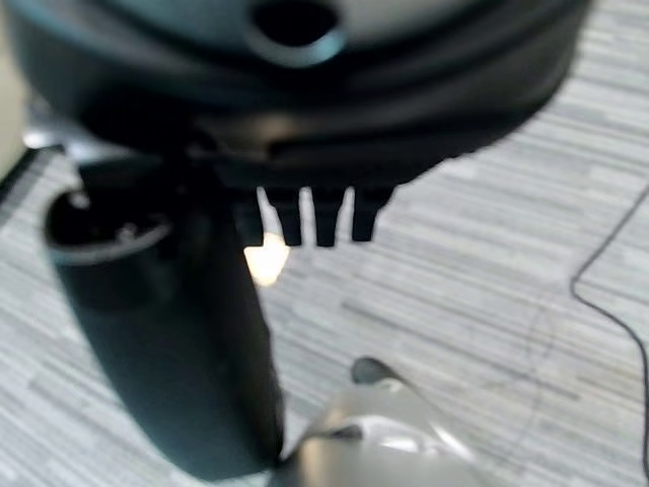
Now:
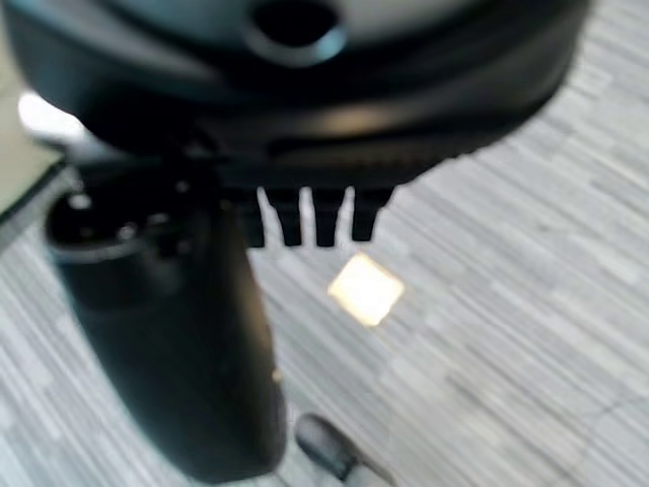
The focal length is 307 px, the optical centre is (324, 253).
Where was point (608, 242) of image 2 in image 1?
hidden
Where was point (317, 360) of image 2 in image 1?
hidden
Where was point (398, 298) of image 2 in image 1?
[285, 256]
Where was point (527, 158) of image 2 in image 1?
hidden
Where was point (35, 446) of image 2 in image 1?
out of view
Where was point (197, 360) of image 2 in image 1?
on the gripper
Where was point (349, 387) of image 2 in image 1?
hidden
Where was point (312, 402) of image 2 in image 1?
hidden
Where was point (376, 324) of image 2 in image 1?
[272, 283]
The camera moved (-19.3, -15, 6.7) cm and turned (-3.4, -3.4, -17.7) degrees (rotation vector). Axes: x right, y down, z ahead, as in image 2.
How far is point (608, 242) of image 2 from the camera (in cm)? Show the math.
Same point in image 1: hidden, so can't triangulate
Depth by eye ≈ 63.5 cm
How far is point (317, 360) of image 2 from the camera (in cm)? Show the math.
Same point in image 1: hidden, so can't triangulate
Depth by eye ≈ 61.9 cm
